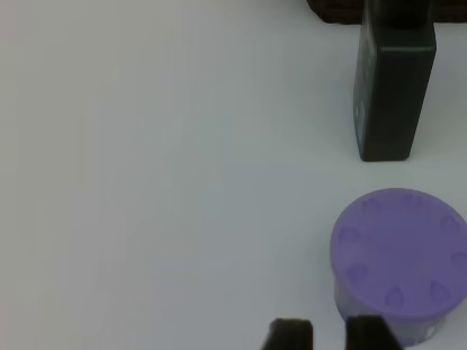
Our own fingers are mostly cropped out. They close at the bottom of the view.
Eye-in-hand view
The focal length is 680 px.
The separation between the fingertips and the purple-lidded tub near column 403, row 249 measures 23.2cm.
The axial distance from the jaws to the bottle is 26.3cm.
Measured sideways from the fingers, the position of the bottle is 4.5cm right.
